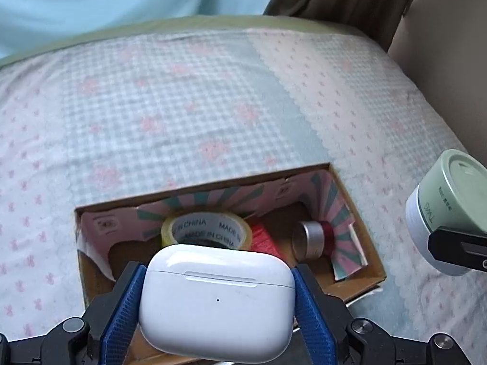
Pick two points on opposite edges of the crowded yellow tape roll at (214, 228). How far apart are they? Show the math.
Physical size: about 9.6 cm
Edge pixels: (161, 226), (251, 231)
Size in the image = sqrt((251 - 161)^2 + (231 - 226)^2) = 90 px
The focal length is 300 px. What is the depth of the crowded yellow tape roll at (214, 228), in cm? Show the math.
Depth = focal length * physical size / size in the image = 300 * 9.6 / 90 = 32.0 cm
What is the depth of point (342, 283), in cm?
34.6
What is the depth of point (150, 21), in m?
0.623
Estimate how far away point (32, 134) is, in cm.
42.1
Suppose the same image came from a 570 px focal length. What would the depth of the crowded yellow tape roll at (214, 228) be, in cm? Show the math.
Depth = focal length * physical size / size in the image = 570 * 9.6 / 90 = 60.8 cm
